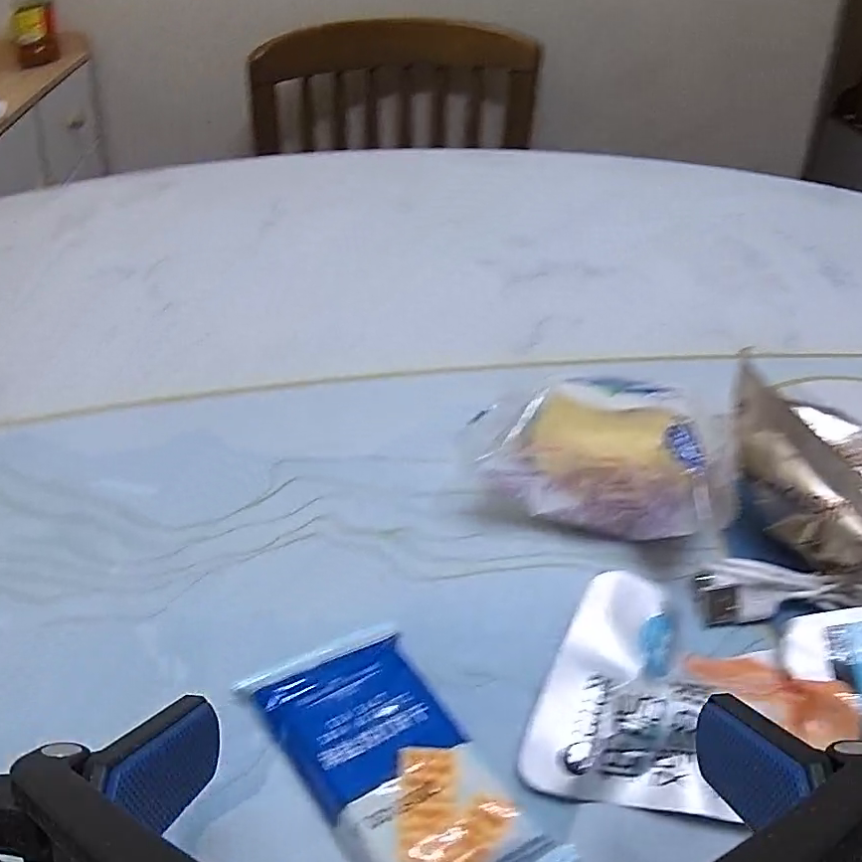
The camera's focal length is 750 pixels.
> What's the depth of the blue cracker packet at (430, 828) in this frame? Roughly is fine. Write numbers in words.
Seventeen centimetres
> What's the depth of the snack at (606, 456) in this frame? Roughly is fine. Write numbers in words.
Twenty-three centimetres
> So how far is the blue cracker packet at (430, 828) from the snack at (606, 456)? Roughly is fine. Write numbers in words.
Thirteen centimetres
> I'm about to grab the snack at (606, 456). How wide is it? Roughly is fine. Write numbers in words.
Five centimetres
